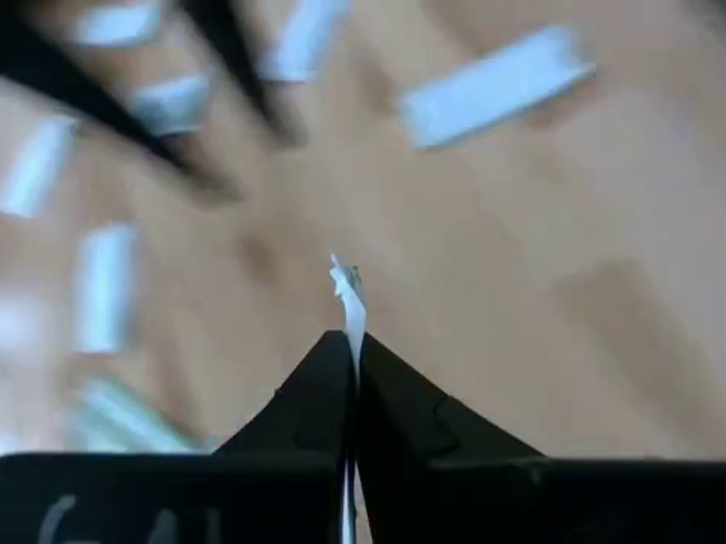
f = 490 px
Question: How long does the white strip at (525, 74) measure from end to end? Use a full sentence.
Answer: Physically, the white strip at (525, 74) is about 9.3cm in length.

